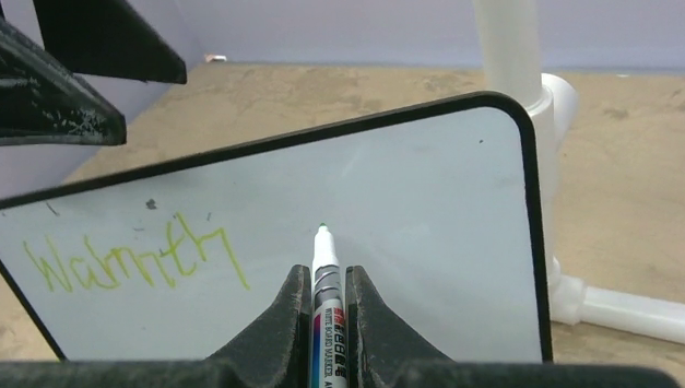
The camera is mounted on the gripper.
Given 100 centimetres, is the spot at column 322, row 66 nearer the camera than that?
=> Yes.
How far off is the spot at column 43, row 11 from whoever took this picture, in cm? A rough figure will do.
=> The camera is 23 centimetres from the spot at column 43, row 11.
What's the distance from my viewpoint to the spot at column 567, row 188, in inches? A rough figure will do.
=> Depth: 17 inches.
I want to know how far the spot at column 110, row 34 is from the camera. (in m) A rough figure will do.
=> Its depth is about 0.24 metres.
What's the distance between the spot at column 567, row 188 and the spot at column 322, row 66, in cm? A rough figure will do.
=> About 43 centimetres.
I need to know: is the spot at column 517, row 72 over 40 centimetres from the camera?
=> No.
